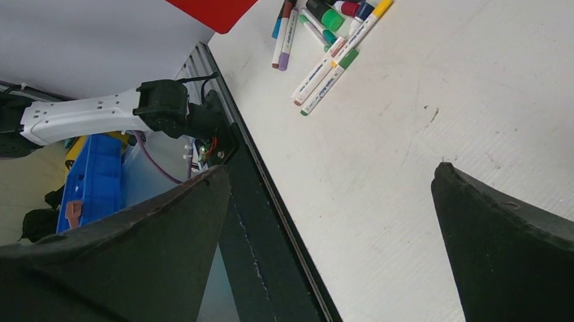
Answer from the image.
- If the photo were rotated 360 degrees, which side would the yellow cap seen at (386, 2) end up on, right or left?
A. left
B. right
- B
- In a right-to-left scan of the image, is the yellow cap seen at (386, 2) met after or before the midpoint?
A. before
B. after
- A
